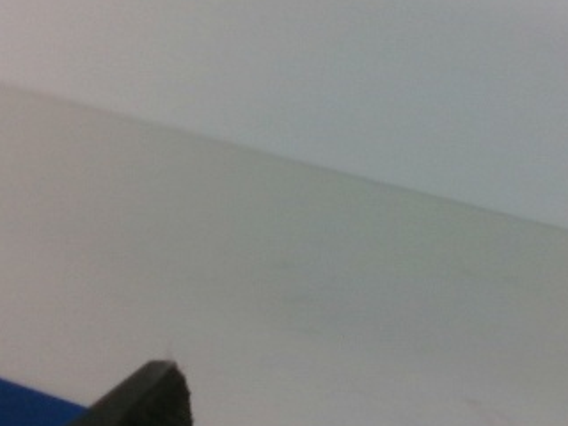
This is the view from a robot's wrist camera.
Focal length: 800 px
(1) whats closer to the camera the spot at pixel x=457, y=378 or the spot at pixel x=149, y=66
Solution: the spot at pixel x=457, y=378
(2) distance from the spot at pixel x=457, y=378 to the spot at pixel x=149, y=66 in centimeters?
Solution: 38.1 cm
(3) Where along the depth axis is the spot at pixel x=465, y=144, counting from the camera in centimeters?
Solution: 62.9 cm
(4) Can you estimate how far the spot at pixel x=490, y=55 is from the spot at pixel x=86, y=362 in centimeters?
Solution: 35.2 cm
